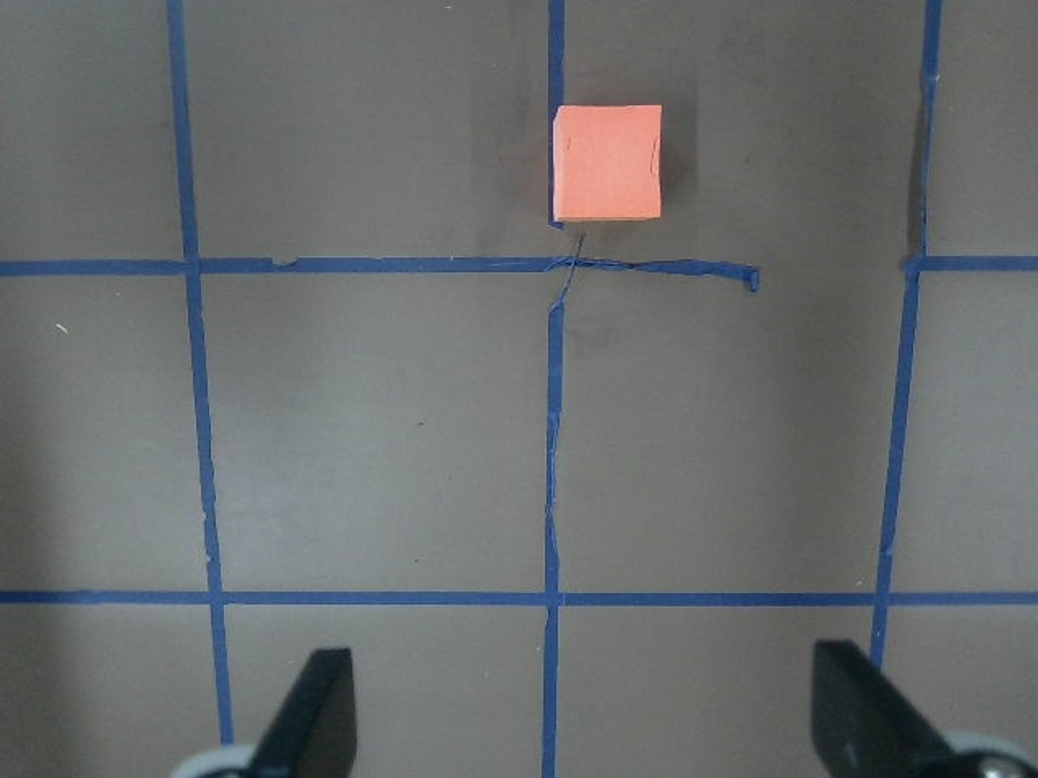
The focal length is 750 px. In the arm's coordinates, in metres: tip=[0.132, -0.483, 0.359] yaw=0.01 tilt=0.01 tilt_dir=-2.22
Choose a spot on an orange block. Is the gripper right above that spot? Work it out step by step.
Orange block: at (607, 145)
Where the gripper would land: (545, 417)
Gap right in the picture ≈ 0.037 m
Gap up in the picture ≈ 0.168 m
Picture right, in the arm's axes = (cos(yaw), sin(yaw)) = (cos(0.01), sin(0.01)) = (1.000, 0.010)
Picture up, in the arm's axes = (-sin(yaw), cos(yaw)) = (-0.010, 1.000)
Move = gap right × picture right + gap up × picture up = 0.037 × (1.000, 0.010) + 0.168 × (-0.010, 1.000) = (0.035, 0.168) m
New position = tip + move = (0.132, -0.483) + (0.035, 0.168) = (0.167, -0.315) m
Distance to move = √(0.035² + 0.168²) = 0.172 m
Lined up (within 0.02 m)? 0.172 ≥ 0.02, so no
